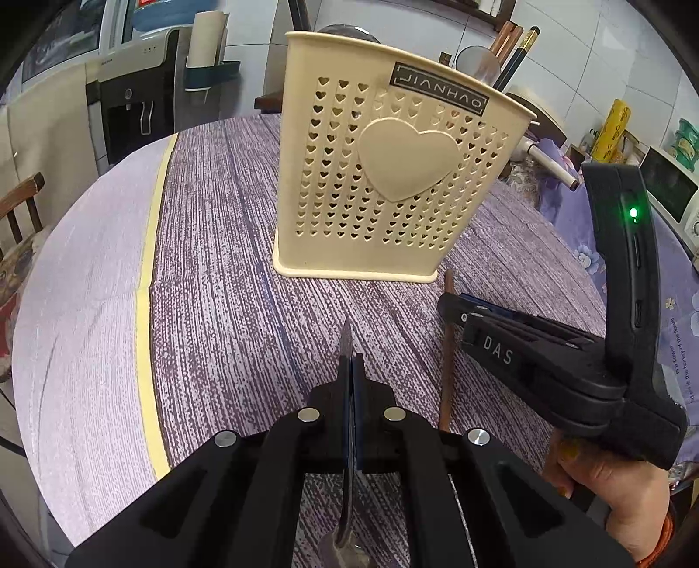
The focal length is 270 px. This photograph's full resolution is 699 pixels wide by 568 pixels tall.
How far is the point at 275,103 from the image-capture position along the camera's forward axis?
61.4cm

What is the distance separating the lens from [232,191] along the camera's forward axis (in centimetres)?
24.0

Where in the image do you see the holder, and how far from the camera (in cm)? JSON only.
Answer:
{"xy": [385, 174], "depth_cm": 13.4}

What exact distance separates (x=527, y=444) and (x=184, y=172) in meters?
0.426

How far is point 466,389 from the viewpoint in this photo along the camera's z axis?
0.159 metres

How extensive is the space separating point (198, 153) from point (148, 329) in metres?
0.268

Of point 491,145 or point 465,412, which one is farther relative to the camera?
point 465,412

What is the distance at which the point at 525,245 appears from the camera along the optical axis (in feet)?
1.034

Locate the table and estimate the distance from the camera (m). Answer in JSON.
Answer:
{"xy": [218, 306], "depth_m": 0.159}

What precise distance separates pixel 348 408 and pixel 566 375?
78 mm

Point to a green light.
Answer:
(633,213)

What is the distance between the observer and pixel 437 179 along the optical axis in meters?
0.138

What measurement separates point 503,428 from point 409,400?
7.5 centimetres

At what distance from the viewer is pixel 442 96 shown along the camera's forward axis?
0.098 meters

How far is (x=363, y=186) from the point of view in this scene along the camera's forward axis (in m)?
0.141

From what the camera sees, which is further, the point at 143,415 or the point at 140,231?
the point at 140,231

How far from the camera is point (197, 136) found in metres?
0.328

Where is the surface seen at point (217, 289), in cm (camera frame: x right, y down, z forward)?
(-9.1, -0.3, 16.7)

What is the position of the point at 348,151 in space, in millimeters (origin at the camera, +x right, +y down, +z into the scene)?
(-1, -72, 122)

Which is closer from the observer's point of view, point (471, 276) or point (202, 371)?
point (202, 371)
